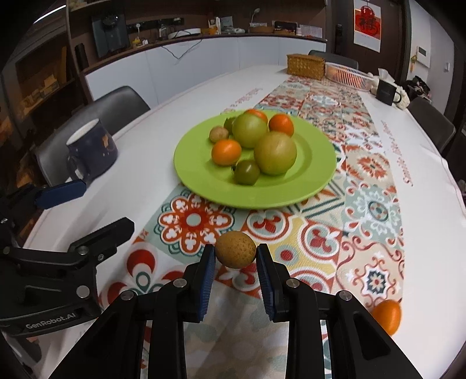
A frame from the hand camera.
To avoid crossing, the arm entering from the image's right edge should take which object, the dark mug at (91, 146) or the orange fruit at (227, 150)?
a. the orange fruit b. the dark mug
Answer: a. the orange fruit
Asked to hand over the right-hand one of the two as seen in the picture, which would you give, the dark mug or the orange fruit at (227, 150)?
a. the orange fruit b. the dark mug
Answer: a. the orange fruit
